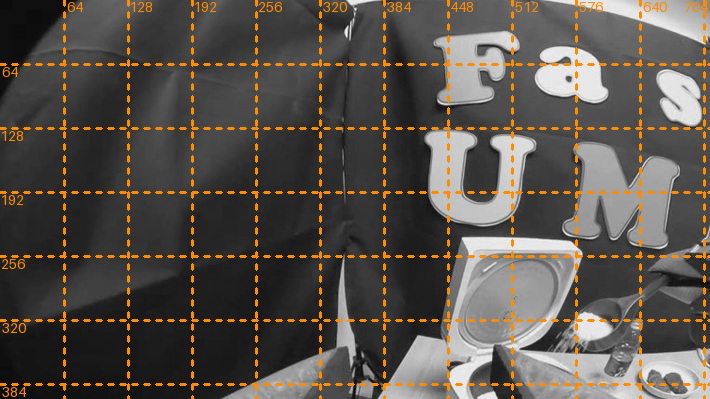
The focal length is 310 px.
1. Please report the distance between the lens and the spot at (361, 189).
Its depth is about 1.055 m.
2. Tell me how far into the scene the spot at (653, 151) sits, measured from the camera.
That's 0.546 m.
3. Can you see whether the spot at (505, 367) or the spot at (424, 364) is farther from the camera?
Farther: the spot at (424, 364)
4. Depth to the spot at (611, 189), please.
Looks like 0.616 m.
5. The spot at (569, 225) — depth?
It's 0.685 m away.
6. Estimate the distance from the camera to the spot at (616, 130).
The camera is 0.615 m from the spot at (616, 130).
